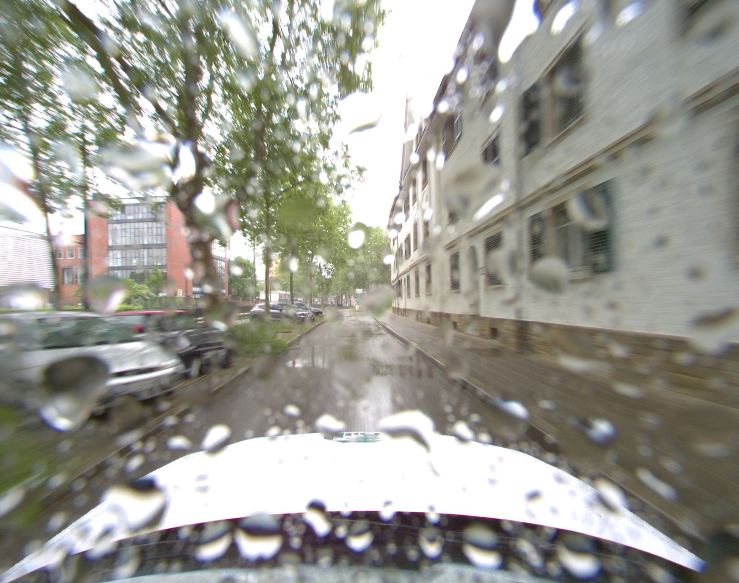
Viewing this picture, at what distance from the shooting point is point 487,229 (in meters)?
11.4

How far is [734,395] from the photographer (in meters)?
4.22

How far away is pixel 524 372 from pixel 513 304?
345 centimetres

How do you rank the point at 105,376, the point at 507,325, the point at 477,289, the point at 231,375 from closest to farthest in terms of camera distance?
the point at 105,376, the point at 231,375, the point at 507,325, the point at 477,289

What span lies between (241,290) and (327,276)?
33.8m

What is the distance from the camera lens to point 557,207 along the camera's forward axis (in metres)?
7.76

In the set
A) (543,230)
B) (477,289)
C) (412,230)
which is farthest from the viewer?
(412,230)

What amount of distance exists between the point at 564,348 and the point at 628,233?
2843 mm

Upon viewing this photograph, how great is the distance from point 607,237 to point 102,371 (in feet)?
26.2

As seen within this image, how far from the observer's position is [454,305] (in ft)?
49.6

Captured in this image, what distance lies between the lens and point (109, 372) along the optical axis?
14.1 ft

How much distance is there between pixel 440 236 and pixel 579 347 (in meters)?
10.8

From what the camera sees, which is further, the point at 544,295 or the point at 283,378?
the point at 544,295

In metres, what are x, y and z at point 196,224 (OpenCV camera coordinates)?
(-5.72, -2.20, 11.09)

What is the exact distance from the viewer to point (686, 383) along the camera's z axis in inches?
190

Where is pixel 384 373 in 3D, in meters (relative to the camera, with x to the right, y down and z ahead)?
(0.32, 1.84, 7.84)

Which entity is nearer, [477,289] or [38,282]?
[477,289]

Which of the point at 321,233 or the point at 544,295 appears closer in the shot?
the point at 544,295

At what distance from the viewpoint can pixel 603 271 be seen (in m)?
6.23

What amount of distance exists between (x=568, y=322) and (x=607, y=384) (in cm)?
200

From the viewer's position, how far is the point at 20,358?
4.39m

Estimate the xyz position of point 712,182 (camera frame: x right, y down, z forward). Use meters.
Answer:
(4.19, -1.32, 4.56)

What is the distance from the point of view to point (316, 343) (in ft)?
46.2
